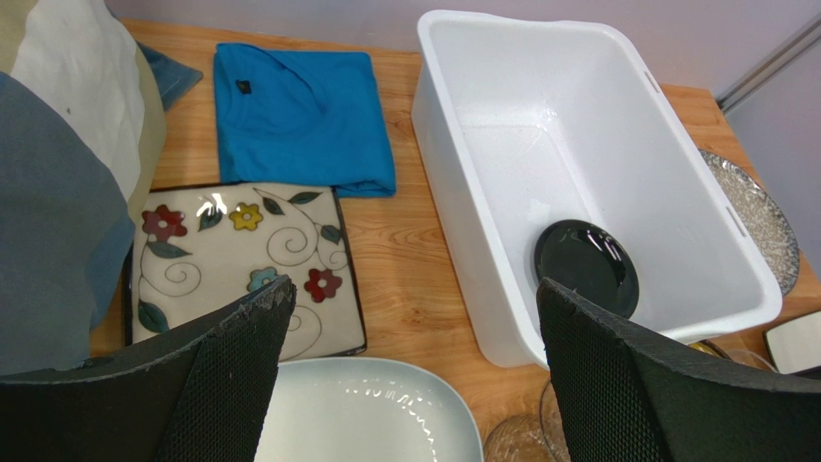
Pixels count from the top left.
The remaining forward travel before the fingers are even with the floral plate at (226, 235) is 206 mm.
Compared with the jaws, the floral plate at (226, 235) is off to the left.
